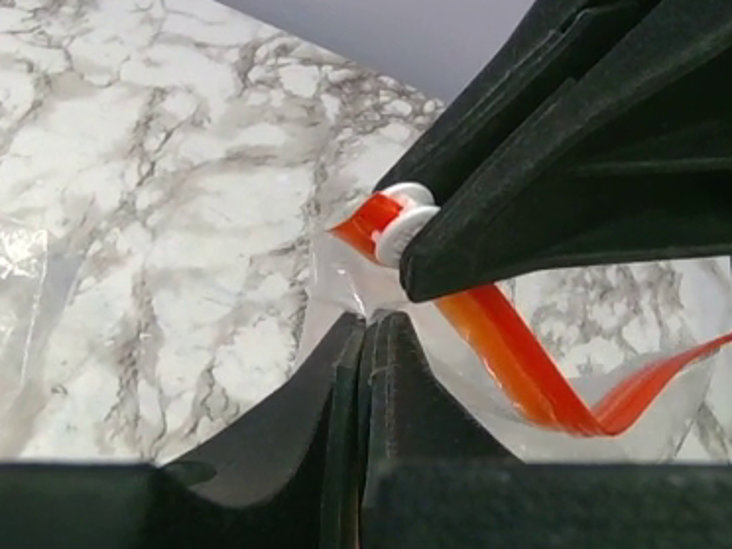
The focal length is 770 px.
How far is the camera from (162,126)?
23.74 inches

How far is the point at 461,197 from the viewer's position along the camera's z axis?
0.14 m

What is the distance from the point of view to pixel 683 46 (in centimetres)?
11.9

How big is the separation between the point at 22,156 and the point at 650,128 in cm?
49.5

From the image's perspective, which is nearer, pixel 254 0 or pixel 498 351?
pixel 498 351

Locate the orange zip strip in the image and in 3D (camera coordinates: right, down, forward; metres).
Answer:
(528, 361), at (0.035, 0.019, 0.167)

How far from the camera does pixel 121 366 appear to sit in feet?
1.46

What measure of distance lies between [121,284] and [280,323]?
0.10 metres

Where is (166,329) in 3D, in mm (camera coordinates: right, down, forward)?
(-119, 32, 469)

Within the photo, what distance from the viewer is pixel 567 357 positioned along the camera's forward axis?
1.799 feet

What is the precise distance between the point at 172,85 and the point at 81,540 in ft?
2.14

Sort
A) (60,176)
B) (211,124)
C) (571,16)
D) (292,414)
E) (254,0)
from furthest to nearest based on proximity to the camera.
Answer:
(254,0)
(211,124)
(60,176)
(571,16)
(292,414)

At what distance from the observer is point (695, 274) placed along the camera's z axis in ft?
2.18

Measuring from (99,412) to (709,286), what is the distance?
50.5cm

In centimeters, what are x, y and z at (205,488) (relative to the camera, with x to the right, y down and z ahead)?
(-1.4, 1.8, 6.8)

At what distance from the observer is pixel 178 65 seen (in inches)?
26.23

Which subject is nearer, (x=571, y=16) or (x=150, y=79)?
(x=571, y=16)

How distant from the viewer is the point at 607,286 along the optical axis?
619 millimetres
